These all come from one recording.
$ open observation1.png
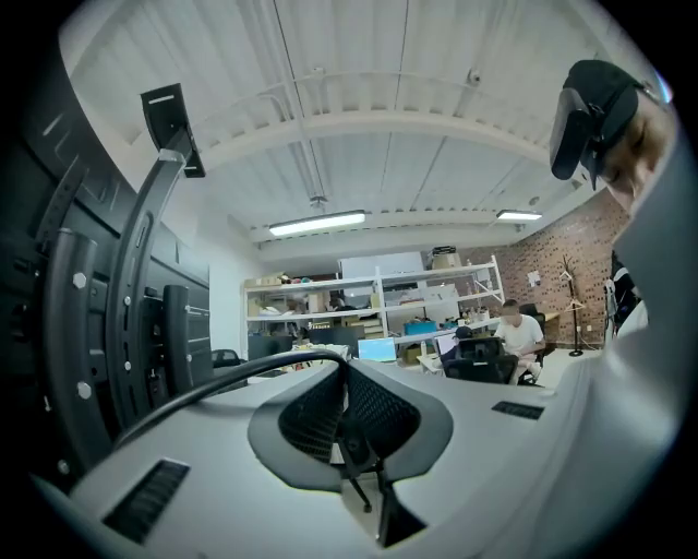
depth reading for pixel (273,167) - 152 cm
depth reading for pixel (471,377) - 88 cm
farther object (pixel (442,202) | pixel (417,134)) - pixel (442,202)
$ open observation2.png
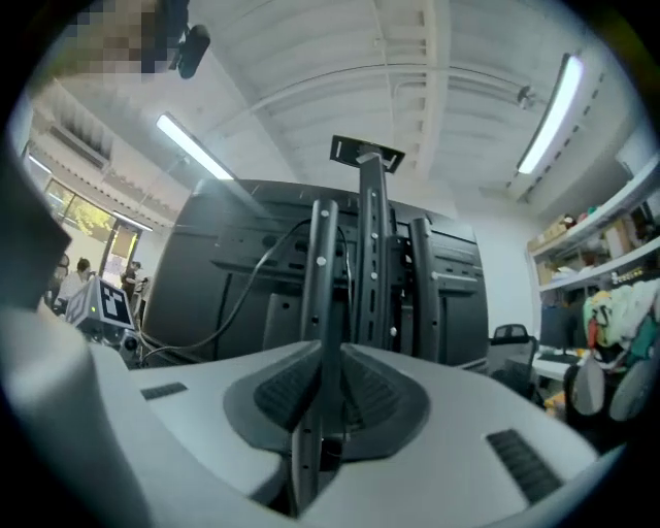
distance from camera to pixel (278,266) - 29 cm
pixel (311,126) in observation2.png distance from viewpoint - 126 cm
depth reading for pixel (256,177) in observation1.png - 160 cm
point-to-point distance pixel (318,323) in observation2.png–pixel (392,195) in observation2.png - 192 cm
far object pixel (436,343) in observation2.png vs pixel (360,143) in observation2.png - pixel (360,143) in observation2.png
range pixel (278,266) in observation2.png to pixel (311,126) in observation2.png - 167 cm
